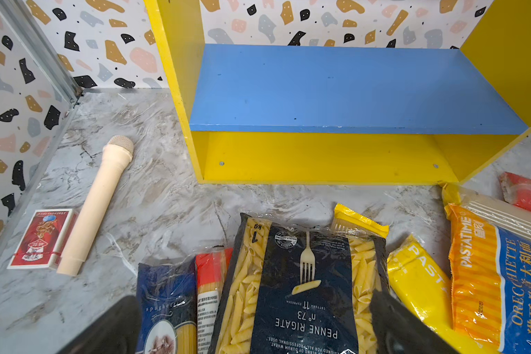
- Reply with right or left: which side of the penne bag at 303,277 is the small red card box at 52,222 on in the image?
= left
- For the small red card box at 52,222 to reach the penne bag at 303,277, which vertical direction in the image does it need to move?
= down
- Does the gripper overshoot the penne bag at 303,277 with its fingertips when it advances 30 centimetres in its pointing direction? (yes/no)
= Yes
